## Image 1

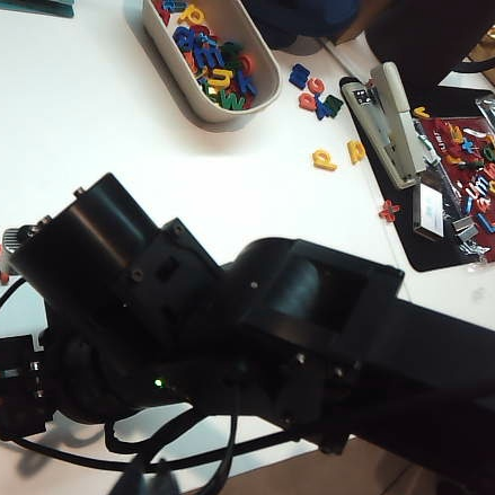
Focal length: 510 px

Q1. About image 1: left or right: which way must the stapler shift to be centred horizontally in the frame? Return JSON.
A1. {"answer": "left"}

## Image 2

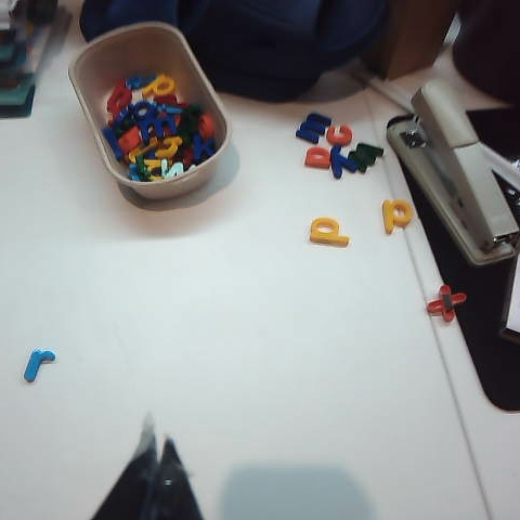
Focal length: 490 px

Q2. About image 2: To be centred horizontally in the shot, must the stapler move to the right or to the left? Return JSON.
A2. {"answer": "left"}

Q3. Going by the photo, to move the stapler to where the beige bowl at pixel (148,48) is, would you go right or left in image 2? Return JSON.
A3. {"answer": "left"}

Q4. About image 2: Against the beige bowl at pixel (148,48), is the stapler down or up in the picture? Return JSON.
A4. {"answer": "down"}

